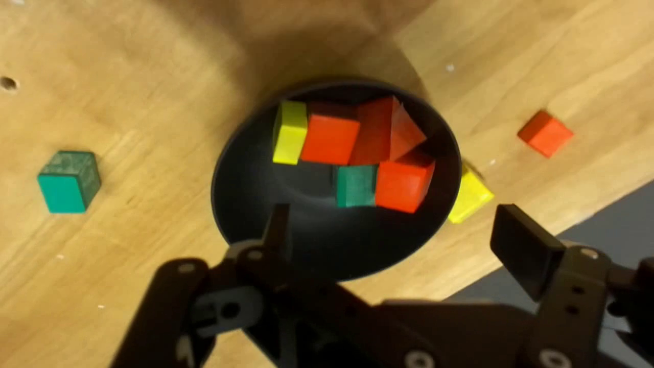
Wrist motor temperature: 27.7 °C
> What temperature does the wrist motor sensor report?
27.7 °C
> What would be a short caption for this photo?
Colorful blocks in and around a bowl
> Which has the larger depth value, the round black bowl at <245, 205> or point <439, 245>?
point <439, 245>
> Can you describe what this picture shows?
A black gripper is above a wooden table where a black bowl holds red, yellow and green blocks, with a few more blocks lying outside it.
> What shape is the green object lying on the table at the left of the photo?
A cube
> Estimate the camera's range to the red block at <404, 184>.
around 0.271 m
